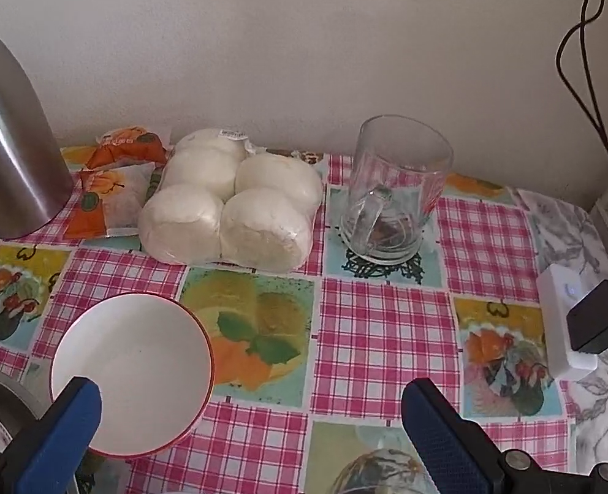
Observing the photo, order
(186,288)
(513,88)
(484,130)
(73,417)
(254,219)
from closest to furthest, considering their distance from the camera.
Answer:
1. (73,417)
2. (254,219)
3. (186,288)
4. (513,88)
5. (484,130)

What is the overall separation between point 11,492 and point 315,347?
257 mm

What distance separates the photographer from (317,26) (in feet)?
1.190

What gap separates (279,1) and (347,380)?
375 millimetres

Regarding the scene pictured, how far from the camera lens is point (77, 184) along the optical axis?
401mm

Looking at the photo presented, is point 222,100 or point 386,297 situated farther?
point 222,100

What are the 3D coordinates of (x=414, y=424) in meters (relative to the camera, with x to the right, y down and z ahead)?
(0.034, 0.050, 0.097)

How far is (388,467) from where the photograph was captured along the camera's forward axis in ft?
0.782

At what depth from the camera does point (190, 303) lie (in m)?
0.306

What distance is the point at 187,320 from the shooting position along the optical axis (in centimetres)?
24.0

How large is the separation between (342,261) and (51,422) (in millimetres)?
303

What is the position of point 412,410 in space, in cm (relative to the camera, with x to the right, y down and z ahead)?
(3.3, 4.7, 10.0)

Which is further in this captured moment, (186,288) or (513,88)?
(513,88)

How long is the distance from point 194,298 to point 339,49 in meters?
0.309

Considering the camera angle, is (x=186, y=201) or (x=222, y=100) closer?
(x=186, y=201)

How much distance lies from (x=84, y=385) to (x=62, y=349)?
0.536ft

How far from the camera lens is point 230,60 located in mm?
396

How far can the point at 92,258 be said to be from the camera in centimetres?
32.8

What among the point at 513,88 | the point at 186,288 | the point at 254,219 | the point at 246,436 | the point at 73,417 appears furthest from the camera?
the point at 513,88

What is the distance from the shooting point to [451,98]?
41.4 centimetres

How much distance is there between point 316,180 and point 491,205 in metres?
0.227

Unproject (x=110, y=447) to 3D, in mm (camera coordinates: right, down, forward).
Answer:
(-116, 123, 184)

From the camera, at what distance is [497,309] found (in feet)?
1.088
